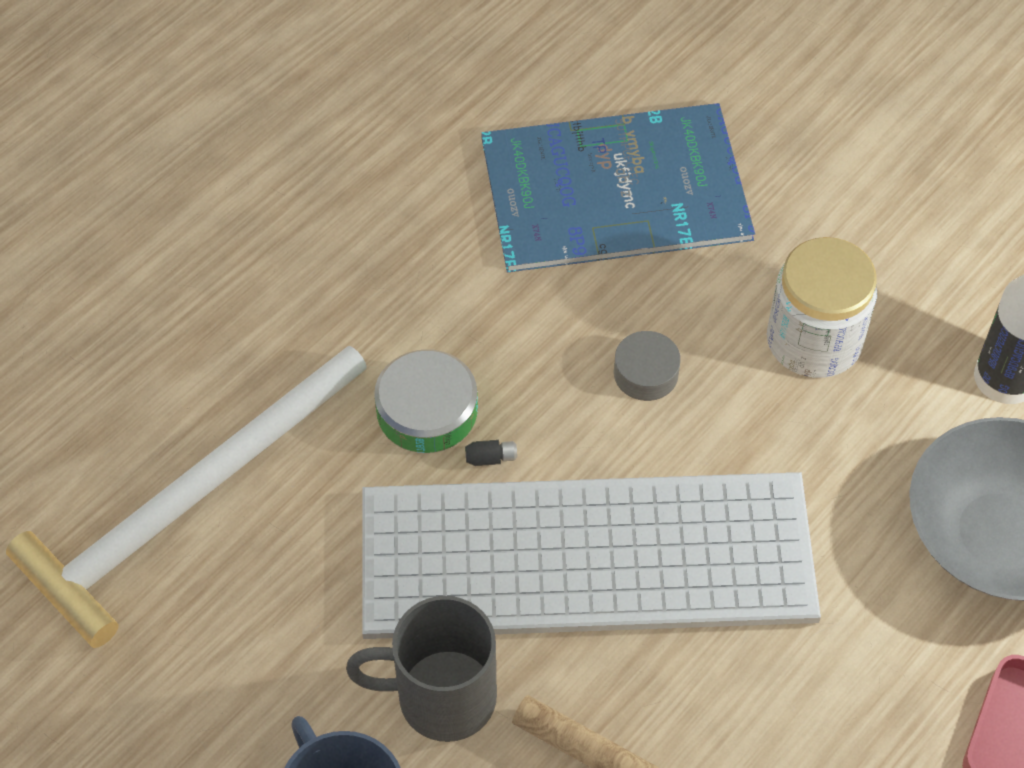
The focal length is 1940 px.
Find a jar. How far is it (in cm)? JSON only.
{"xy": [822, 307], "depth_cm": 156.1}
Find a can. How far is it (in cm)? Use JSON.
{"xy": [426, 401], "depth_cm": 159.2}
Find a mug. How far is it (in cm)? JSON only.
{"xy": [438, 658], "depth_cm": 150.5}
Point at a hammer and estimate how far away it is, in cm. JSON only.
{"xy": [169, 504], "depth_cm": 155.4}
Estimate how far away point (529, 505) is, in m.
1.561
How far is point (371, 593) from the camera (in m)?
1.524
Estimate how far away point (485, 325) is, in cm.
167.3
